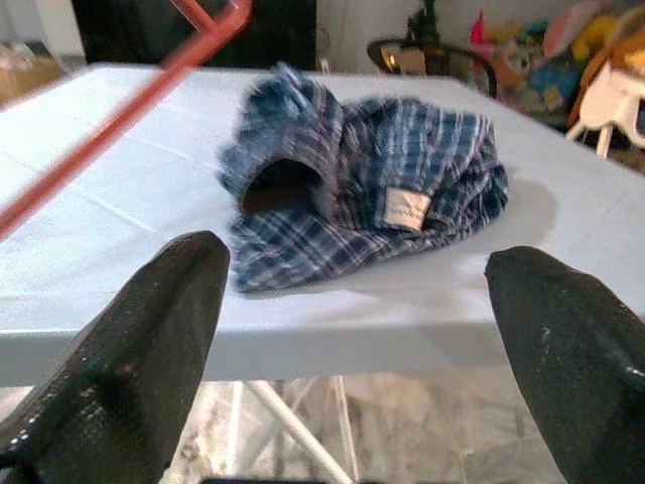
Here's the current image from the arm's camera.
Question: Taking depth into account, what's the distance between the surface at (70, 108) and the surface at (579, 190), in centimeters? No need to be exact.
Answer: 62 centimeters

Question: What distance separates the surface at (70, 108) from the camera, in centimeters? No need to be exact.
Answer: 56 centimeters

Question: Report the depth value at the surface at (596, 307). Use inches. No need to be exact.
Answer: 3 inches

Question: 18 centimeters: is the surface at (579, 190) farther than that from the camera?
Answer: Yes

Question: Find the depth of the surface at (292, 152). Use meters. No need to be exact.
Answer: 0.24 meters

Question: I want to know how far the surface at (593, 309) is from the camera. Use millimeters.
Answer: 68 millimeters

